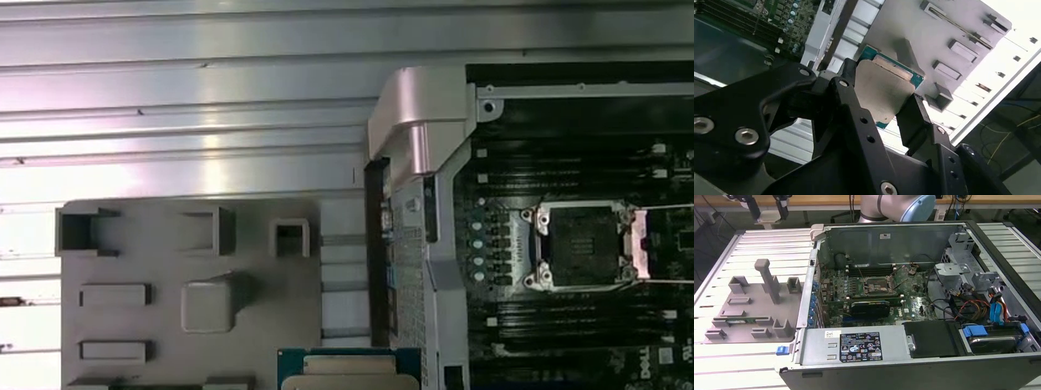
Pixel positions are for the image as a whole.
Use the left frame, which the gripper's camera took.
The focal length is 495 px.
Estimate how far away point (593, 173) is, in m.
0.41
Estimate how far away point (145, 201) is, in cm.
41.7
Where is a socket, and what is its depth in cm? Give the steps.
Position in the image: (576, 247)
Edges: (583, 207), (586, 284)
Span in the image = √((586 - 583)² + (284 - 207)²) = 77 px
Physical span ≈ 6.4 cm
Depth = focal length × physical span / span in the image = 495 × 6.4 / 77 = 41.1 cm
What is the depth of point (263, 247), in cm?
41.8
